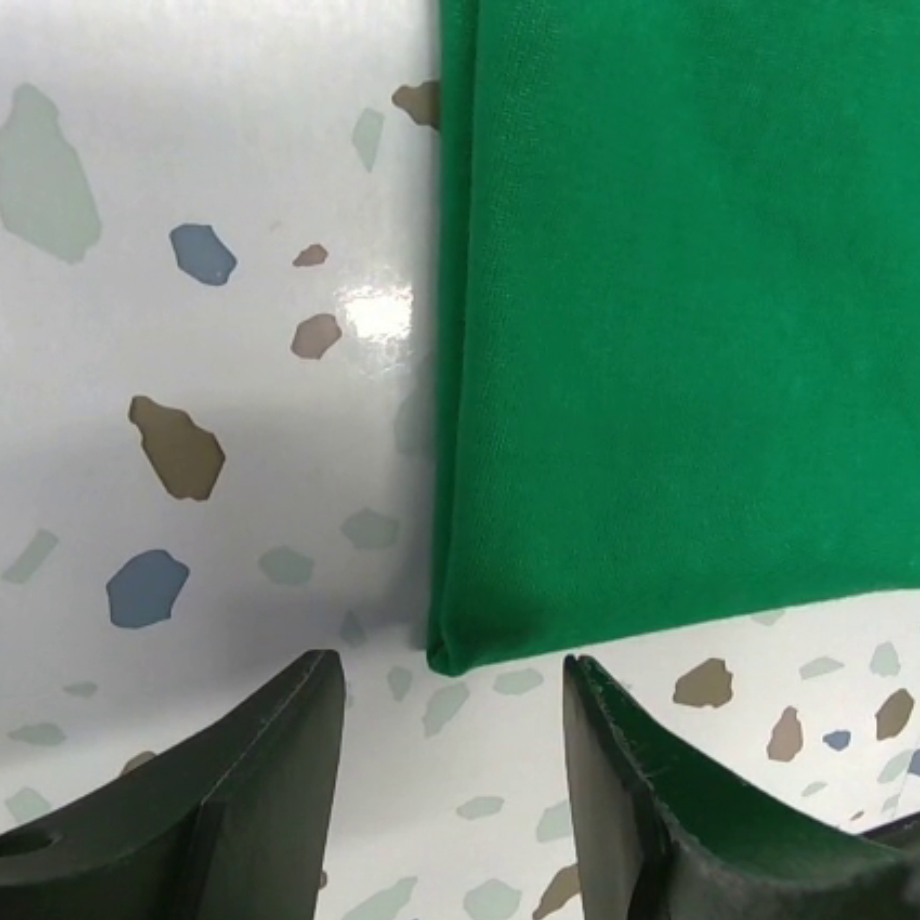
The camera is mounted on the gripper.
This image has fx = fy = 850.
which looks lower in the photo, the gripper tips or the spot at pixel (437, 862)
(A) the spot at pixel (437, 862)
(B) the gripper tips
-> (A)
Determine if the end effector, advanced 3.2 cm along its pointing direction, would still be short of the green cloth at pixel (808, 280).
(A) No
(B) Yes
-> (B)
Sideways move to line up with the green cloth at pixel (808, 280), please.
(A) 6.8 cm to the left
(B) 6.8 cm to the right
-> (B)
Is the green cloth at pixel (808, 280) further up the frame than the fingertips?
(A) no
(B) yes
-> (B)
